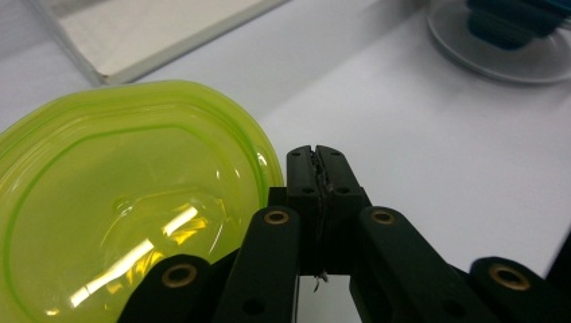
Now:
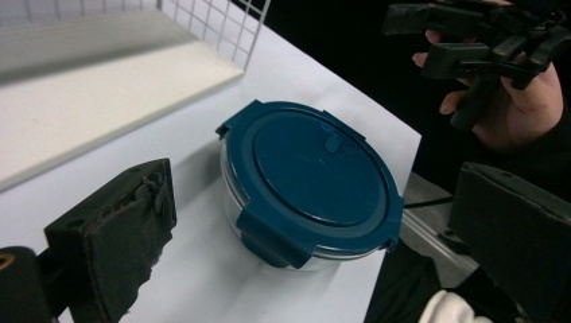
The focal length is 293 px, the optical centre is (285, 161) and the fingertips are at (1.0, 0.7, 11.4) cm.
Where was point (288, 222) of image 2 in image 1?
out of view
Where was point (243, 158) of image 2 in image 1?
out of view
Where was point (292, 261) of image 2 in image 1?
[538, 31]
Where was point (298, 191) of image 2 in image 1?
out of view
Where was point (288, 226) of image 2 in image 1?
out of view
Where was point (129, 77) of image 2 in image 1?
out of view
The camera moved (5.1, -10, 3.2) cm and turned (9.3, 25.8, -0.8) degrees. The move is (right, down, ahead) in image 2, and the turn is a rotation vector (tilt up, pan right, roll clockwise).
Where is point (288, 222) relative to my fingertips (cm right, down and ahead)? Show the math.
Same point in image 1: out of view, so can't triangulate
Estimated depth ≈ 18.1 cm
Right of the camera = (x - centre x) · depth / focal length = (288 - 285) · 18.1 / 293 = 0.2 cm
Down from the camera = (y - centre y) · depth / focal length = (222 - 161) · 18.1 / 293 = 3.8 cm
From the fingertips = (right, down, depth) - fingertips = (0.2, 3.8, 18.1) - (1.0, 0.7, 11.4) = (-0.8, 3.1, 6.7) cm
Between the fingers? no
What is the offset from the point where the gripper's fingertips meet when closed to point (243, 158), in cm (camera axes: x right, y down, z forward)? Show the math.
Same point in image 1: out of view, so can't triangulate
Estimated depth ≈ 20.1 cm
Right of the camera = (x - centre x) · depth / focal length = (243 - 285) · 20.1 / 293 = -2.9 cm
Down from the camera = (y - centre y) · depth / focal length = (158 - 161) · 20.1 / 293 = -0.2 cm
From the fingertips = (right, down, depth) - fingertips = (-2.9, -0.2, 20.1) - (1.0, 0.7, 11.4) = (-3.9, -0.9, 8.7) cm
Between the fingers? no
